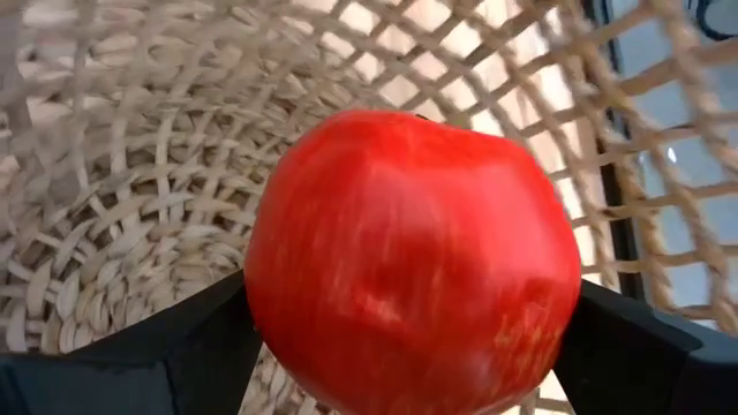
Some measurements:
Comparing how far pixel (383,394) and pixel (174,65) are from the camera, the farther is pixel (174,65).
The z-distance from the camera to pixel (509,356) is 7.0 cm.
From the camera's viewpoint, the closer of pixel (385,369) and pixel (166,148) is pixel (385,369).
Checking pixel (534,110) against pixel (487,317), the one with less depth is pixel (487,317).
